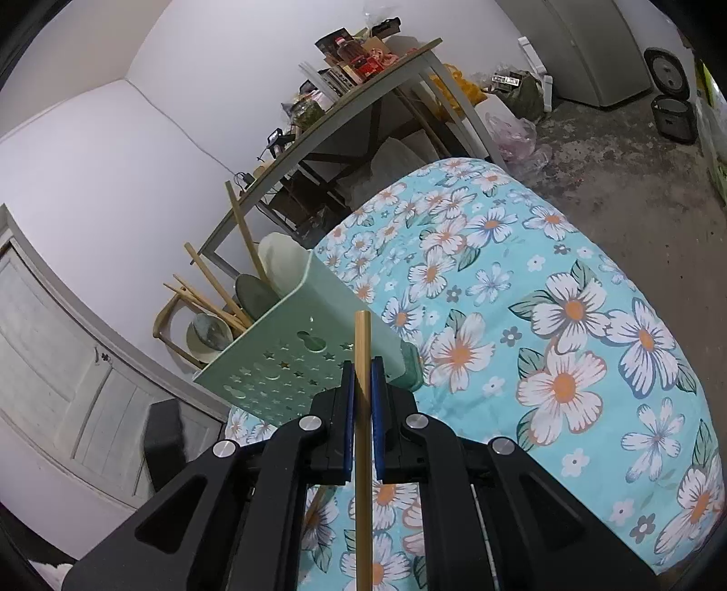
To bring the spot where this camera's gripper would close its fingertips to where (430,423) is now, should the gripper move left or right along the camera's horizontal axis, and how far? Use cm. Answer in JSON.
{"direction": "right", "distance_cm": 1.9}

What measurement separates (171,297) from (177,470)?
1.565 m

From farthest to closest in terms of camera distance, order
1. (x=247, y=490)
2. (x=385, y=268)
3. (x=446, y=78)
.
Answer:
(x=446, y=78), (x=385, y=268), (x=247, y=490)

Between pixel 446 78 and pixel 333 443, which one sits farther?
pixel 446 78

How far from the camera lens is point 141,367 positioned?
3.976ft

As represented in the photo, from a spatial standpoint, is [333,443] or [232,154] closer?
[333,443]

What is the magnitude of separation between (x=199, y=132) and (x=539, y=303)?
2631mm

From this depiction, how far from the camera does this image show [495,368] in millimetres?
193

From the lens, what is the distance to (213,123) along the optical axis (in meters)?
1.733

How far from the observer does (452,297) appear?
0.872 feet

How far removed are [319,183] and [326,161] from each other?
300mm

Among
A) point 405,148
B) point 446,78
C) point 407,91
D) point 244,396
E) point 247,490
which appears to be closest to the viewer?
point 247,490

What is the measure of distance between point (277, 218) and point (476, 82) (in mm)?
1539

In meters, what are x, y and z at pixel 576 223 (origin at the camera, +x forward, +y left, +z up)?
(0.740, -0.761, 0.270)

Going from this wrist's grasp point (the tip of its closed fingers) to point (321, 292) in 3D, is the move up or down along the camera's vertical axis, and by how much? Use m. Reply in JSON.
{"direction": "up", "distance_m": 0.042}

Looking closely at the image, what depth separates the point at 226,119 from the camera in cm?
171.2

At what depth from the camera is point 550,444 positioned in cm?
12.7

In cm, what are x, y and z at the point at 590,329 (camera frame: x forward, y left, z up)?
(14.8, -16.4, -2.0)

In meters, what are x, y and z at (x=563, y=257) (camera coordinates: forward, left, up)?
(0.194, -0.177, 0.037)

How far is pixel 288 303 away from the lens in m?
0.179

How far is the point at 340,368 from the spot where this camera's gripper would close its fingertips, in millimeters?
99

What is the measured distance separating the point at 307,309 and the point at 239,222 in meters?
0.094

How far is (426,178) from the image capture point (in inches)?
18.45

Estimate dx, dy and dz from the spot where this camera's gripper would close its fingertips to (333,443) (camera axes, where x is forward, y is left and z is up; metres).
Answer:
(-0.057, 0.009, -0.004)

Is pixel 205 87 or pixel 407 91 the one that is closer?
pixel 407 91

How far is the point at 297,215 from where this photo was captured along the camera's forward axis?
1.661 m

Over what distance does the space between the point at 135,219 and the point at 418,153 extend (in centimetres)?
169.5
